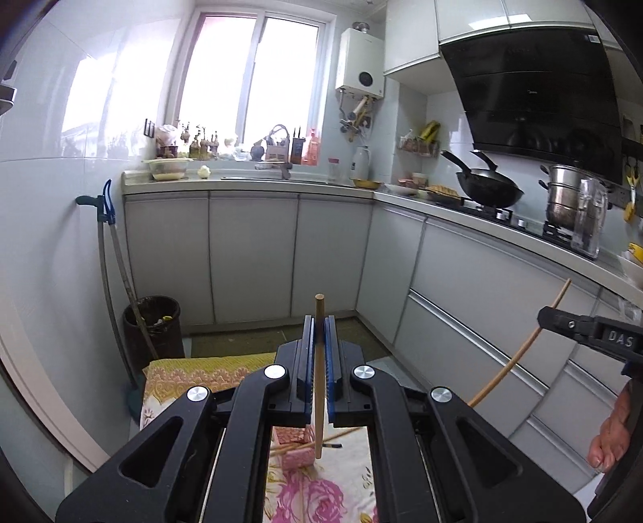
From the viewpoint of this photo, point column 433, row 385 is 88.2 centimetres away.
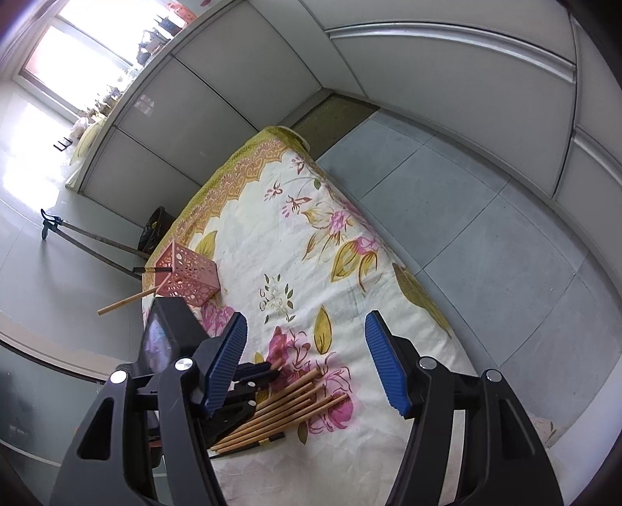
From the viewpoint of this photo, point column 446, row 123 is 49.4 centimetres away.
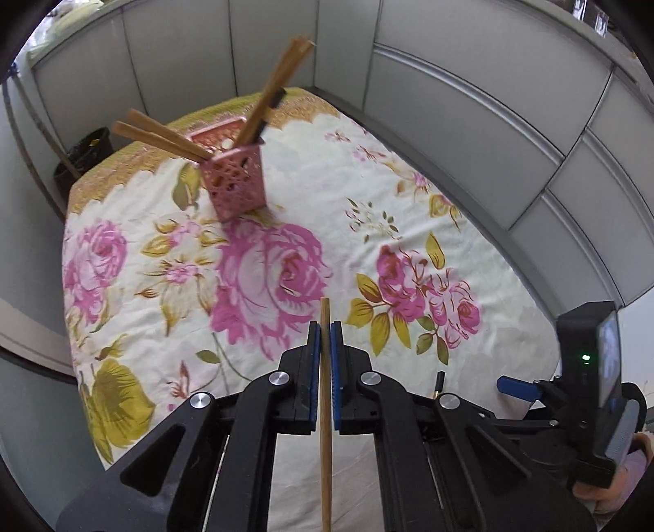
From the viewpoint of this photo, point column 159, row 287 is 24.9 centimetres away.
